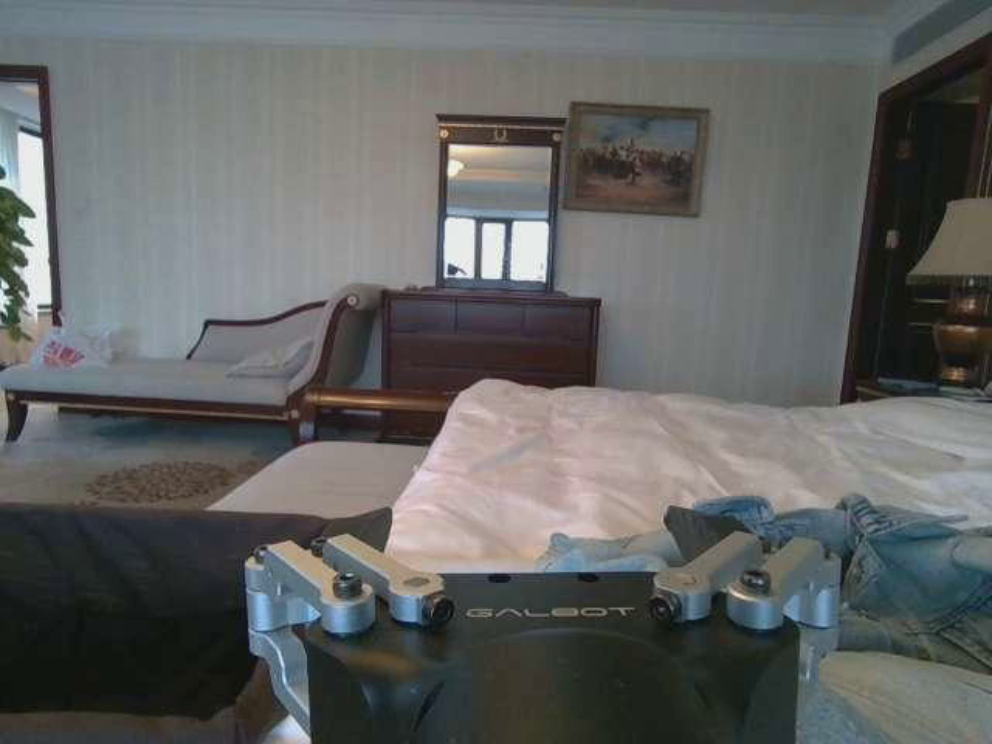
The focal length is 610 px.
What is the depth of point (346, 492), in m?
1.333
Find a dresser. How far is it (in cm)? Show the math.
Position in the image: (450, 340)
Edge pixels: (383, 338), (595, 345)
Size in the image = sqrt((595 - 383)**2 + (345 - 338)**2) = 212 px
Physical size ~ 113.2 cm
Depth = focal length * physical size / size in the image = 610 * 113.2 / 212 = 325.7 cm
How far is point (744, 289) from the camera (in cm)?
366.4
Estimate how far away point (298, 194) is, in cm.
365.2
